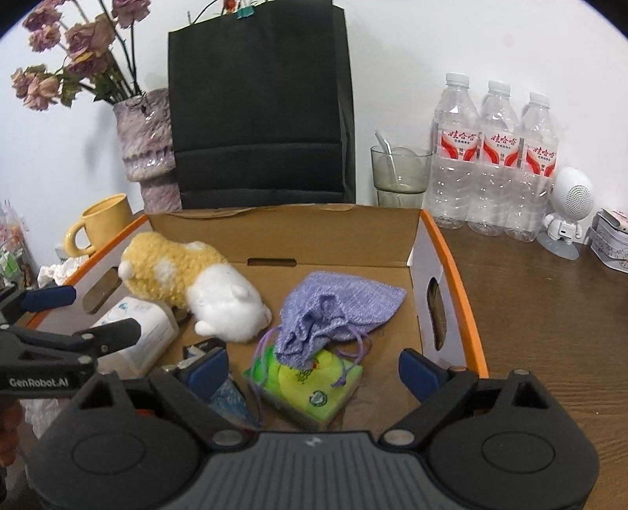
Does the camera see the box @ (455, 271) from a shorter distance than the spot at pixel (145, 394)? Yes or no?
no

Relative to the camera, is the spot at pixel (451, 119) farther off than the tabletop @ (549, 314)? Yes or no?
yes

How far is the spot at pixel (412, 59) from where the picture was taken? (in cm)
30.5

is the spot at pixel (397, 364) nearer to camera compared to the spot at pixel (152, 100)
Yes or no?
yes

closer to camera: the spot at pixel (432, 304) or the spot at pixel (444, 73)?
spot at pixel (432, 304)

